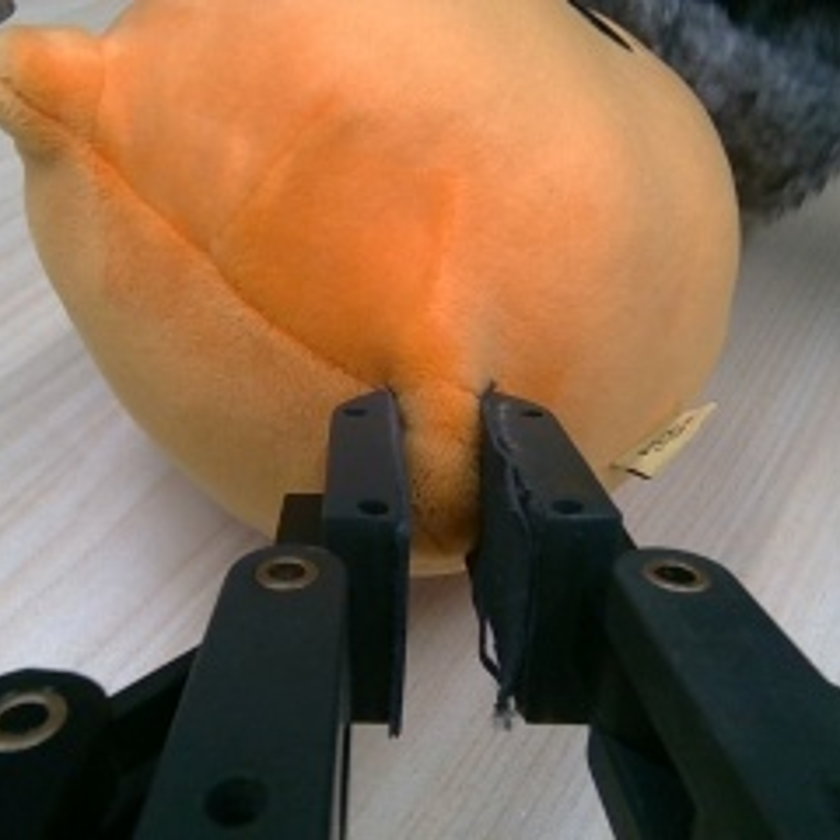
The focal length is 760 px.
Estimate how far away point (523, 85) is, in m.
0.116
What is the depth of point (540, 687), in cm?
8.1
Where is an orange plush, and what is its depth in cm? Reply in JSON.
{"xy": [372, 194], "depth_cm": 11.4}
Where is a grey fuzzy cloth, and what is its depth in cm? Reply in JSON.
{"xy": [789, 64], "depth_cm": 17.3}
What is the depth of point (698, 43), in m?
0.173
